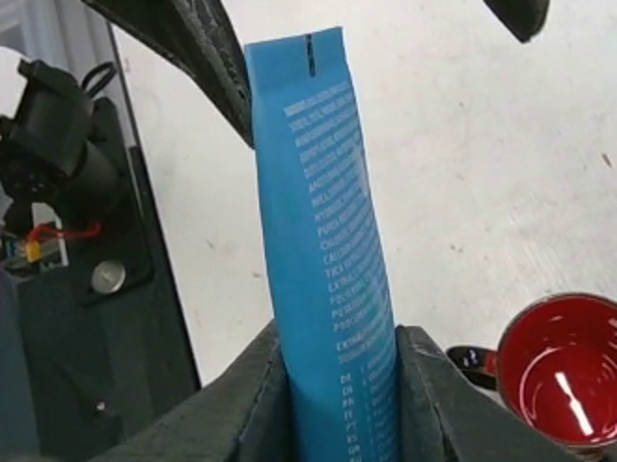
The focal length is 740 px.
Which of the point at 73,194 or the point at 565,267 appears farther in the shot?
the point at 73,194

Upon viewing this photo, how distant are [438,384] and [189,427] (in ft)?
0.12

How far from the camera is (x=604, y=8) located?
58.8 cm

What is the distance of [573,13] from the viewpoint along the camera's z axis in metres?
0.59

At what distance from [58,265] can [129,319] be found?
89mm

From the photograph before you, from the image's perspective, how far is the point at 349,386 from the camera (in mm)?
114

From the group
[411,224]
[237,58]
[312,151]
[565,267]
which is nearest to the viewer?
[312,151]

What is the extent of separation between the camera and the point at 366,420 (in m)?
0.12

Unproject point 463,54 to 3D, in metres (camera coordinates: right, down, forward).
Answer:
(0.130, -0.147, 0.611)

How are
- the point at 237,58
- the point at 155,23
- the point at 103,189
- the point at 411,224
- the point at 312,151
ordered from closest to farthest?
the point at 312,151
the point at 237,58
the point at 155,23
the point at 411,224
the point at 103,189

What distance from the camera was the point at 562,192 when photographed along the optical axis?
20.98 inches

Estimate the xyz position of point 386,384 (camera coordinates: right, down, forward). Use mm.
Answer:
(13, 25, 118)

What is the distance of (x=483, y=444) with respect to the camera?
0.270ft

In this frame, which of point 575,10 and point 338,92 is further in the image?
point 575,10

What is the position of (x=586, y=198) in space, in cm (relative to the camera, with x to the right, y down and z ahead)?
(20.4, -2.4, 52.6)

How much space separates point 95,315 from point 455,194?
0.30m

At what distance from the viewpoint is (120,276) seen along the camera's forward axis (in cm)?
61.0

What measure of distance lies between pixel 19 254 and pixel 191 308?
170mm

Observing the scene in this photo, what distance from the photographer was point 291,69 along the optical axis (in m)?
0.11

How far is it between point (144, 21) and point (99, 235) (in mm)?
483

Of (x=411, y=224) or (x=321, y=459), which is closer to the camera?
(x=321, y=459)

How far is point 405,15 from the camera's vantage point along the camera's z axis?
2.122 feet

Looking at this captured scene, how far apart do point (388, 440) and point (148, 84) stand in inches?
24.80
